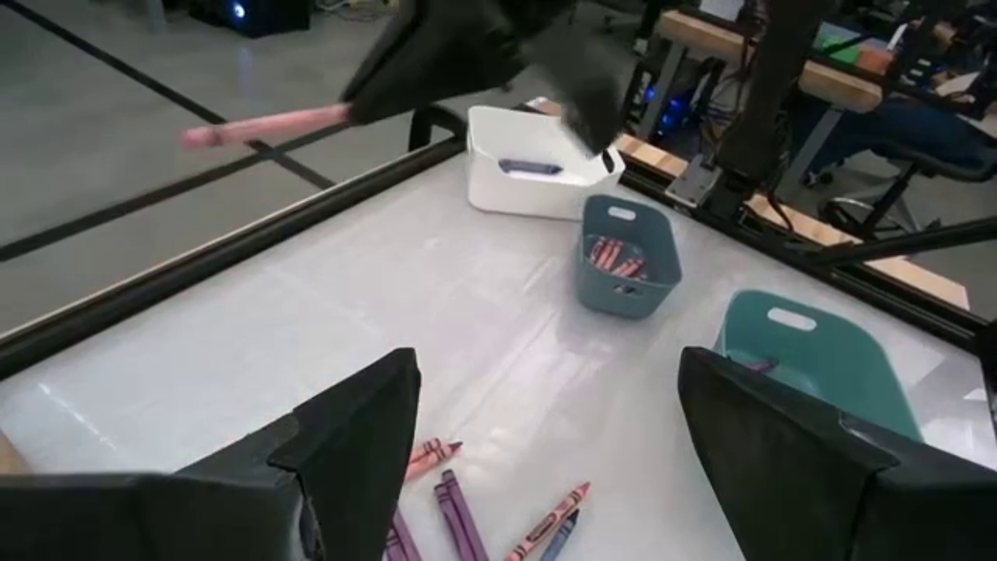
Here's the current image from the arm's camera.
- Measured only along the gripper's pointing direction, how far away from the fingertips is the red crayon at (x=552, y=521)? (Unit: millimeters) A rough figure will do. Answer in a sentence.
- Ignoring sideways offset, the red crayon at (x=552, y=521) is ahead of the fingertips along the tool axis by 189 millimetres.
- What lateral and vertical jog brings the TCP onto the line toward the red crayon at (x=552, y=521)? (Unit: millimeters) A rough figure will do. Answer in a sentence.
- To center the red crayon at (x=552, y=521) on the tool axis, the gripper moves 25 millimetres right and 232 millimetres down.
